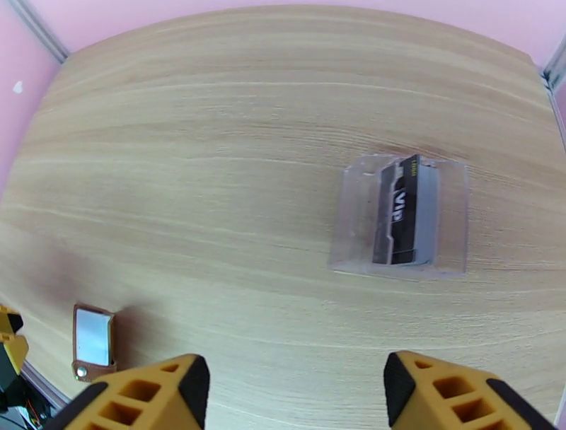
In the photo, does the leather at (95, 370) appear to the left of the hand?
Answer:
Yes.
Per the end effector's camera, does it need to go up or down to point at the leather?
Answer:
Down.
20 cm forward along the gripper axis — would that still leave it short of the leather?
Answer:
No.
